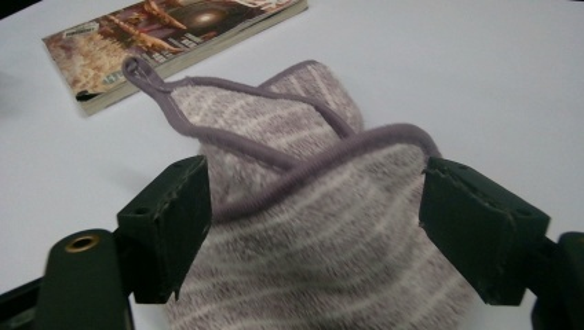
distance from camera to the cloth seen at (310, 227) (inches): 4.8
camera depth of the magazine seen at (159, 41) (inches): 12.5
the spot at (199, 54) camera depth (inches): 11.6
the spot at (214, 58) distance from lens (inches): 11.8
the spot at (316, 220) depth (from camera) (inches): 4.8
